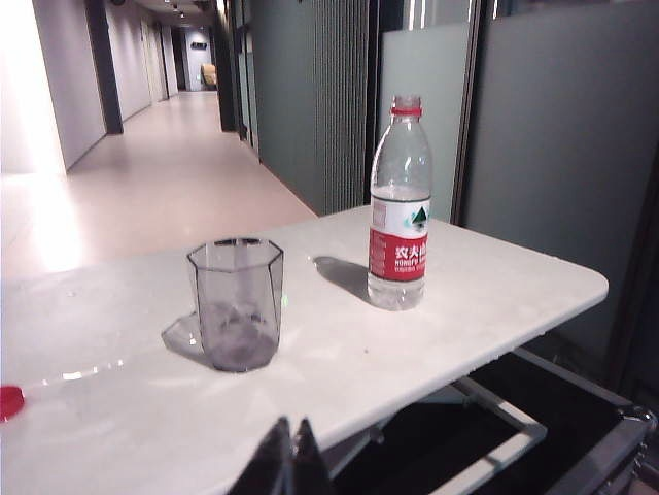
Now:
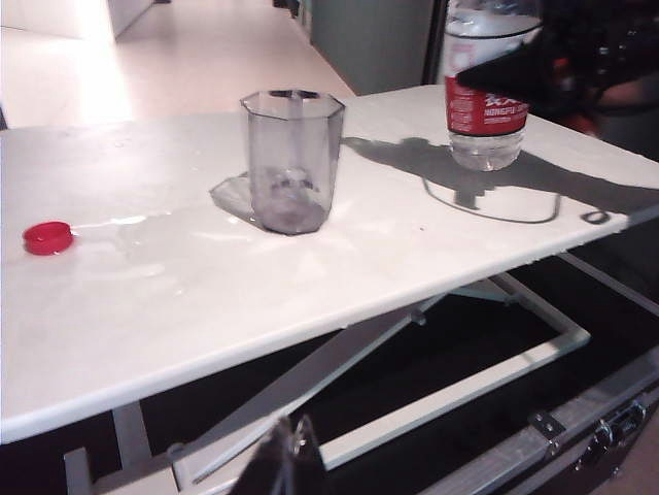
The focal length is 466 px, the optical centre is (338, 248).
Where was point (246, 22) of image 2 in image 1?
[197, 146]
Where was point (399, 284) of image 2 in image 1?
[347, 412]
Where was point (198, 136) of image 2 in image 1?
[149, 277]
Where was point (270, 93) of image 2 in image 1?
[215, 243]
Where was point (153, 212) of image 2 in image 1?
[105, 363]
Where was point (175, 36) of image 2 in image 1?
[127, 163]
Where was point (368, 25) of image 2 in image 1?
[310, 144]
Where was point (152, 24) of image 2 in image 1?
[104, 154]
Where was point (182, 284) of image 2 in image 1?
[134, 439]
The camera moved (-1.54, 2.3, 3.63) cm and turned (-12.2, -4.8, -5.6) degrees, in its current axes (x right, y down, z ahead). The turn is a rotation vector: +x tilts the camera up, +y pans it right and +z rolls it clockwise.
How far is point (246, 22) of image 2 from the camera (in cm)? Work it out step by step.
Match in image 1: (197, 146)
Lens distortion: small
With the camera's turn undone = (197, 146) rotated by (12.2, 4.8, 5.6) degrees = (246, 26)
Disparity in y = 26 - 22 = 4 px, too small to triangulate
Depth ~ 558.2 cm
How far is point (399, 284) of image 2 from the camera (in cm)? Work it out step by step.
Match in image 1: (347, 412)
Lens distortion: small
With the camera's turn undone = (347, 412) rotated by (12.2, 4.8, 5.6) degrees = (374, 309)
Disparity in x = 374 - 399 = -25 px
Pixels from centre = 374 - 338 = 36 px
Depth = (focal length * move right - pixels from centre * move ahead) / disparity = (466 * (-1.54) - 36 * 3.63) / (-25) = (-717.64 - 130.68) / (-25) = -848.32 / (-25) = 33.9 cm
